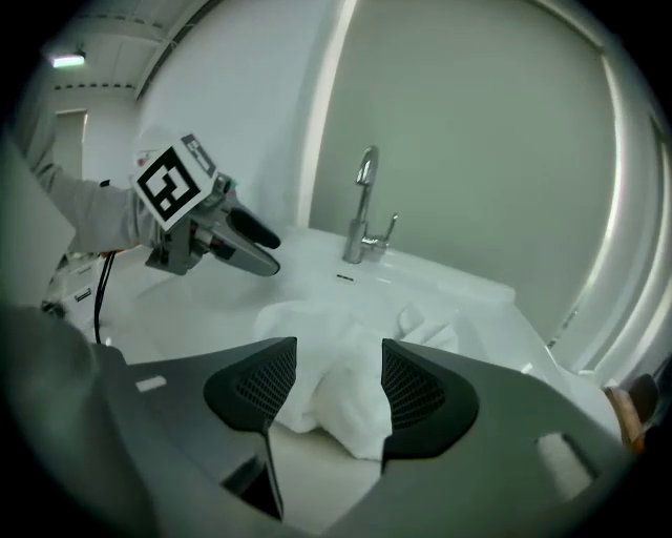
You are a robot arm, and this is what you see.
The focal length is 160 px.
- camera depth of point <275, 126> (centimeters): 37.9
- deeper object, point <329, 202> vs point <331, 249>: point <329, 202>
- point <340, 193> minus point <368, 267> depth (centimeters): 14.7
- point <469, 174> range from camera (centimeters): 37.8
